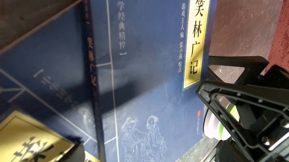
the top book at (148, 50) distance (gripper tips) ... 6cm
